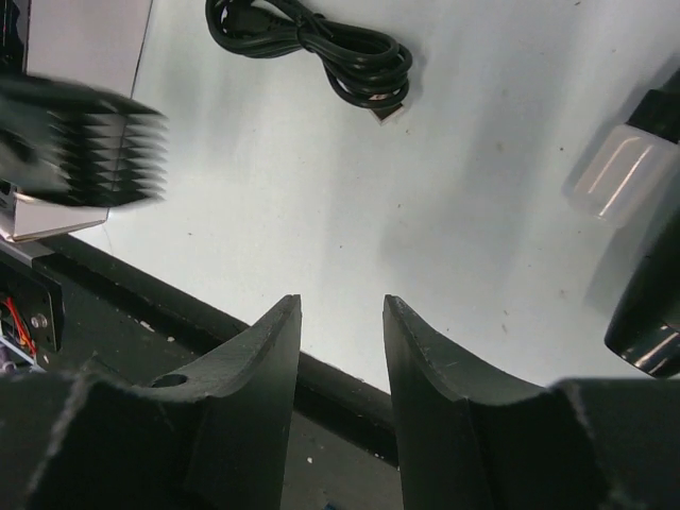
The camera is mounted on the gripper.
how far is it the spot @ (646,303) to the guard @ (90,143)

19.5 centimetres

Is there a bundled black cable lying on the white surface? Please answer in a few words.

Yes, there is.

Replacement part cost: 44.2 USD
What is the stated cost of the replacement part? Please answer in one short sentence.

The replacement part costs 44.2 USD.

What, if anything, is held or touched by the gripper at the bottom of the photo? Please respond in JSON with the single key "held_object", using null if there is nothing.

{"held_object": null}

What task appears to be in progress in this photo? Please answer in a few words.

Picking up or sorting small items

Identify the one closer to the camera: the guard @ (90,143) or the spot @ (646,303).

the spot @ (646,303)

